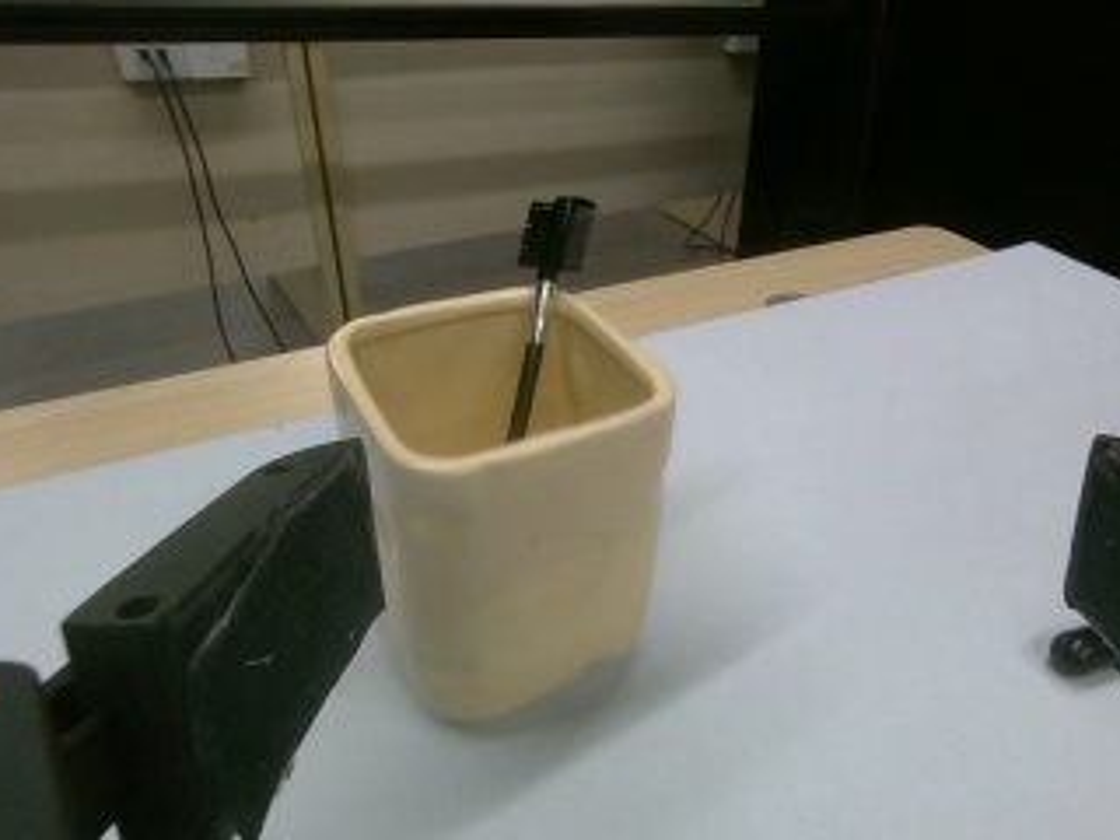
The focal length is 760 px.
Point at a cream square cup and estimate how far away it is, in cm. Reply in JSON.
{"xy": [505, 526], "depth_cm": 19.2}
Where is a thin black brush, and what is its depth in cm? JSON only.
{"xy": [544, 299], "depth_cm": 24.7}
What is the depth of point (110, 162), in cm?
111.1
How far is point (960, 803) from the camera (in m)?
0.234
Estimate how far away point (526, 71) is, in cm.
143.9
